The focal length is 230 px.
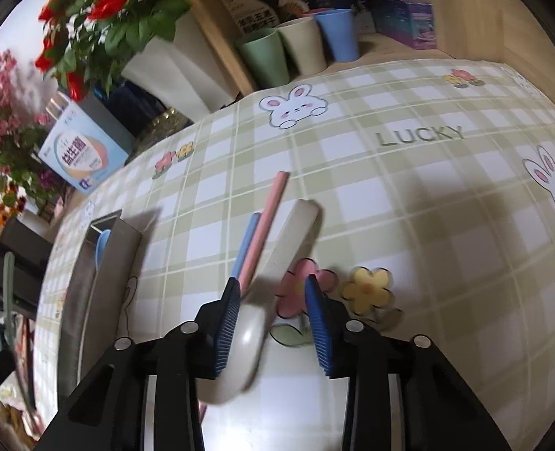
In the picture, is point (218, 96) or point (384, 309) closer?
point (384, 309)

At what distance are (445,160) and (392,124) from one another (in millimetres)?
63

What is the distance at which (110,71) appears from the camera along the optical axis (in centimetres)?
19.8

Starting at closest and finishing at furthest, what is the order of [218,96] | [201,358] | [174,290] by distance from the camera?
[201,358]
[174,290]
[218,96]

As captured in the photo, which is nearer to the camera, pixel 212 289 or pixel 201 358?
pixel 201 358

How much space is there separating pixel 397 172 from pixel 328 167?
0.057m

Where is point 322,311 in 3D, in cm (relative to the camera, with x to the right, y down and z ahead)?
(1.8, 3.5, 8.6)

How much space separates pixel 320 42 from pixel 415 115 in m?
0.244

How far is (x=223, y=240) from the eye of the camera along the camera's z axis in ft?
0.584

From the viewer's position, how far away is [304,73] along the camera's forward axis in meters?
0.338

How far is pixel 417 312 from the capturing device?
10.2 cm

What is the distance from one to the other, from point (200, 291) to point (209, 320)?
0.088 metres

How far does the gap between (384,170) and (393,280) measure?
3.32 inches

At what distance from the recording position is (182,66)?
26.2 centimetres

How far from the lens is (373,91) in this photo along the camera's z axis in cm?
21.5

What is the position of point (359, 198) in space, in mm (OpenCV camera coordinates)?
(58, -20, 153)

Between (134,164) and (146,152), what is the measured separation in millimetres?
36

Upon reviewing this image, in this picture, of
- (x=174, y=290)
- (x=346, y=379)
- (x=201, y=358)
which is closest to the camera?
(x=201, y=358)

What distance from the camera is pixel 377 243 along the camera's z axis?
13.2 centimetres

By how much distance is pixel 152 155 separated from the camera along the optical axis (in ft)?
1.107

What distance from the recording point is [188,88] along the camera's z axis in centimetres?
29.9

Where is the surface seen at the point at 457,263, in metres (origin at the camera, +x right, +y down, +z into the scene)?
(0.109, 0.022, 0.104)
